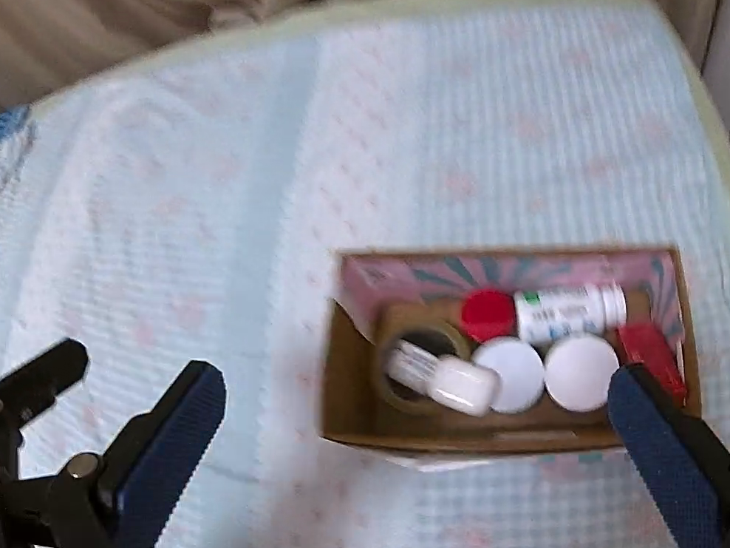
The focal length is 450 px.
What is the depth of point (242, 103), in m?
0.664
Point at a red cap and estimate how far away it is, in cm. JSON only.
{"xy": [485, 314], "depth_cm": 40.8}
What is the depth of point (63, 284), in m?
0.577
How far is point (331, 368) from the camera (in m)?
0.367
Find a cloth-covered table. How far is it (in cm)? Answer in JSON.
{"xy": [236, 206], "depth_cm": 57.4}
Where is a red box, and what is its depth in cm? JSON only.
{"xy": [651, 350], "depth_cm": 34.0}
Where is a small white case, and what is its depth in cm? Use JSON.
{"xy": [467, 384], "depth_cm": 37.0}
